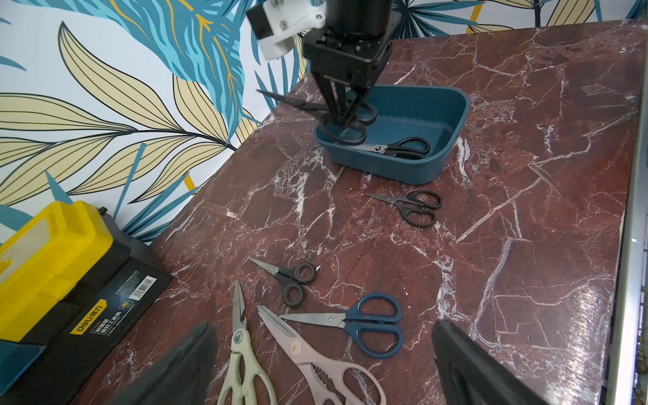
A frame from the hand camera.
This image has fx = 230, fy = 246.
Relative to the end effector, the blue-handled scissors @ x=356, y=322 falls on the right.
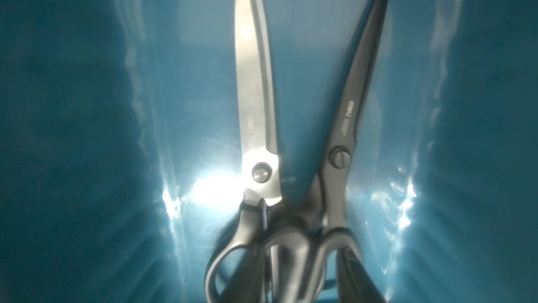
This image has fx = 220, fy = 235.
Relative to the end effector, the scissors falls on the left.
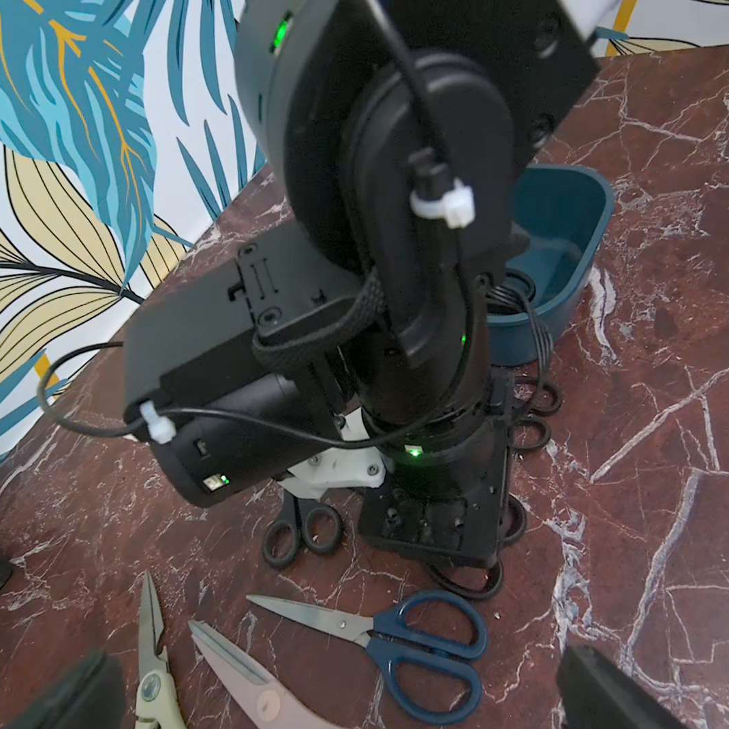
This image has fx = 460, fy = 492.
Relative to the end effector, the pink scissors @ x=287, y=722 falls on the left.
